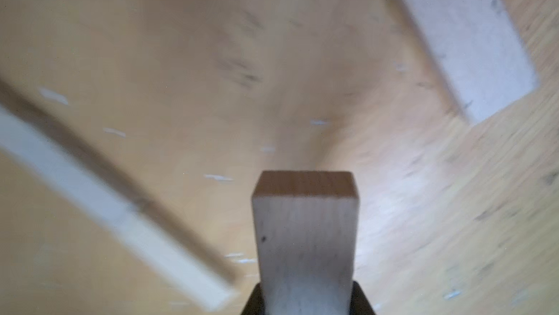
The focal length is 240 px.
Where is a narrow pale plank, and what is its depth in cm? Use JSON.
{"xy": [304, 203], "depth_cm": 6.9}
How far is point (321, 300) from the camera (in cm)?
8.0
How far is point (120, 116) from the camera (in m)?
0.160
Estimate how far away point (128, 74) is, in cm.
15.0
